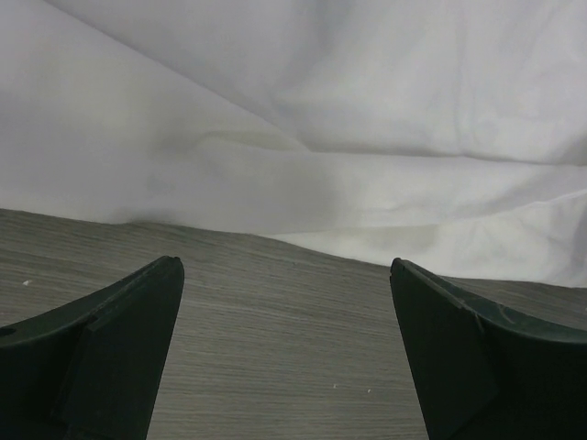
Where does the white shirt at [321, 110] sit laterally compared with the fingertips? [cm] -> Should be 1.8 cm to the right.
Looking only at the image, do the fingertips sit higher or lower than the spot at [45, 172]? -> The fingertips are lower in the image.
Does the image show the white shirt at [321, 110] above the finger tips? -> Yes.
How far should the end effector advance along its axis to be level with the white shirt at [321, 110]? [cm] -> 7.8 cm forward.
